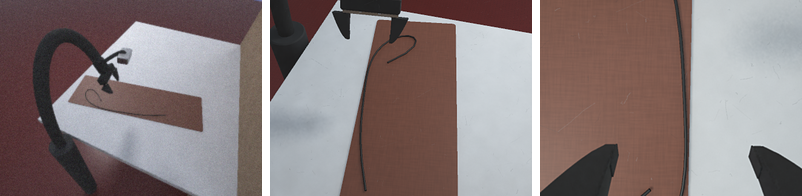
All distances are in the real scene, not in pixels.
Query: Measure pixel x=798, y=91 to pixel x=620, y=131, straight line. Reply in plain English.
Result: Somewhere around 22.1 centimeters.
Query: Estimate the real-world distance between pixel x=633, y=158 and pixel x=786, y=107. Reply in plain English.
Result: 19.5 centimeters
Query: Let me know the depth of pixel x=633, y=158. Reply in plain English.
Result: It's roughly 26.8 centimeters from the lens.
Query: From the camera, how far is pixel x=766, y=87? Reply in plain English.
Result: Somewhere near 27.9 centimeters.
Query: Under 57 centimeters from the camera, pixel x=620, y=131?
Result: Yes
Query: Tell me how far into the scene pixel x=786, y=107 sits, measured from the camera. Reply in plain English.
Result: Around 28.2 centimeters.
